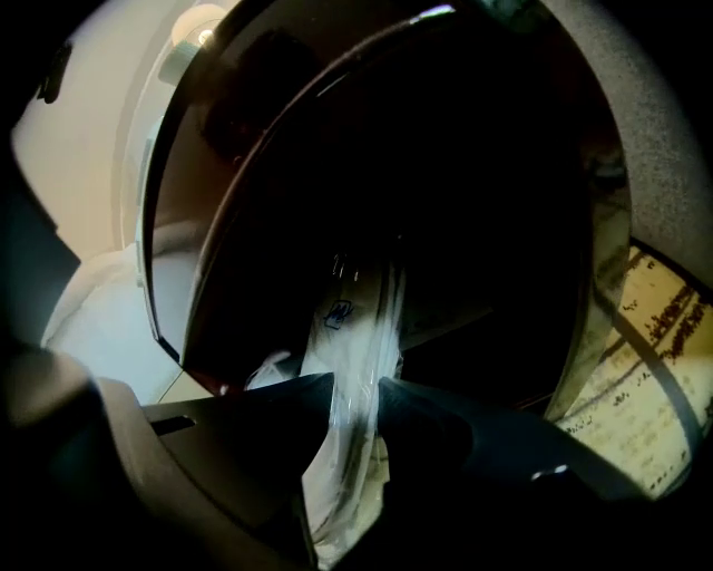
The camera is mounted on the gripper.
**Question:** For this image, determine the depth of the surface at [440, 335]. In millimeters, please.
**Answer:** Around 167 millimeters.

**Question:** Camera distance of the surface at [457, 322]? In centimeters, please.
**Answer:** Around 16.2 centimeters.

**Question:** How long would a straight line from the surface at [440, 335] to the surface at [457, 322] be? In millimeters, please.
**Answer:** Around 22 millimeters.

